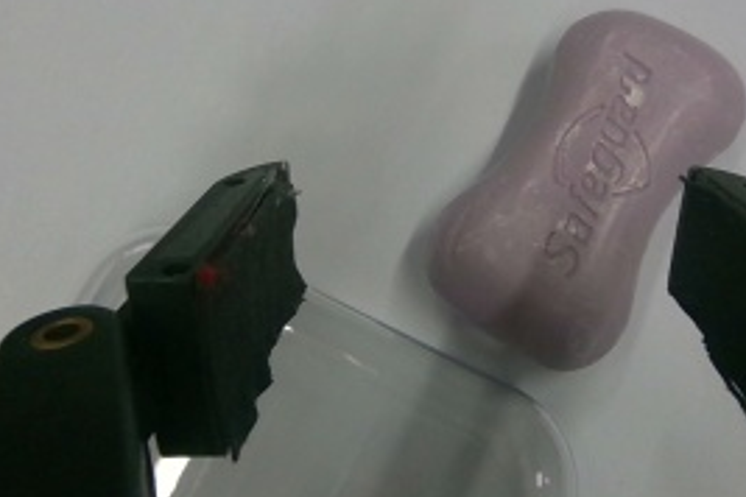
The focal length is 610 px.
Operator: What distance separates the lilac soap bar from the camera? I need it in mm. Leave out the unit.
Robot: 138
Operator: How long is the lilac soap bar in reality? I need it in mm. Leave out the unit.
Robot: 89
